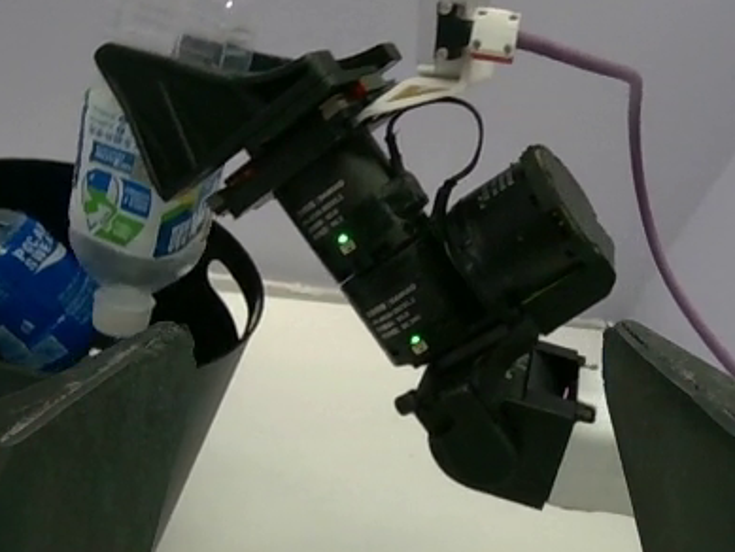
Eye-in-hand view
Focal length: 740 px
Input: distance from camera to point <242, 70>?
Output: Roughly 339mm from the viewpoint.
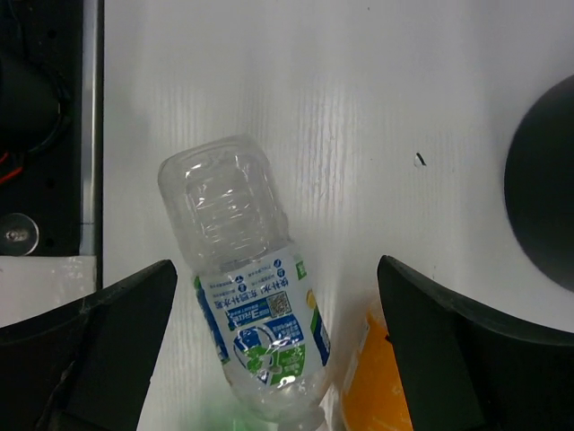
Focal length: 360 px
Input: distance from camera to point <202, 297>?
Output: Roughly 198mm from the viewpoint.
